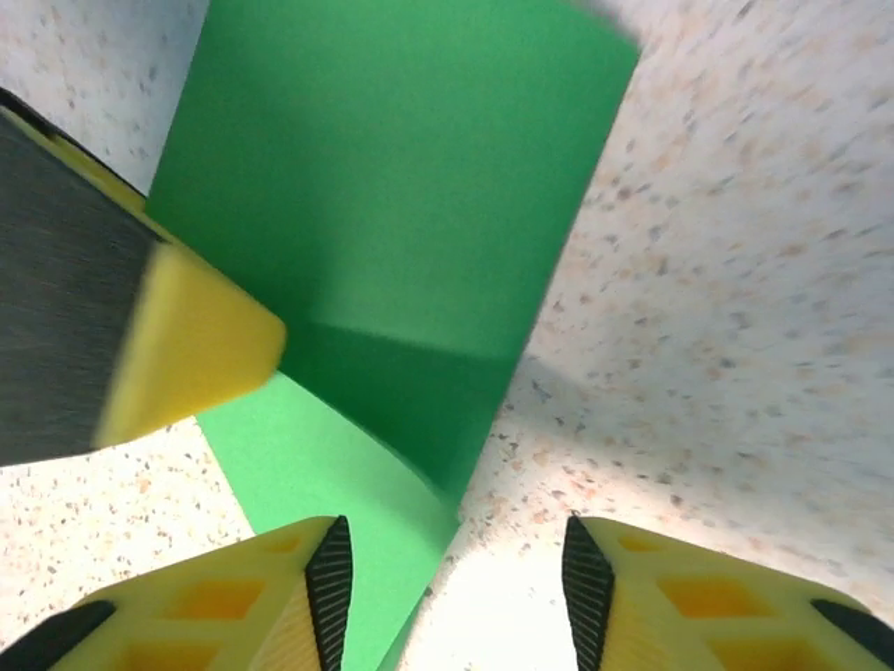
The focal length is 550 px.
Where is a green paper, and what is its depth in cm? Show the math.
Position in the image: (380, 161)
Endpoints: (159, 169), (535, 315)
Size in the image = √((535 − 159)² + (315 − 169)²) = 403 px
Physical size ≈ 10.4 cm
Depth = focal length × physical size ÷ size in the image = 550 × 10.4 ÷ 403 = 14.2 cm
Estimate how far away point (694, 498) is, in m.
0.13
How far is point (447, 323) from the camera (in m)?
0.15
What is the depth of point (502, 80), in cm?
13.9
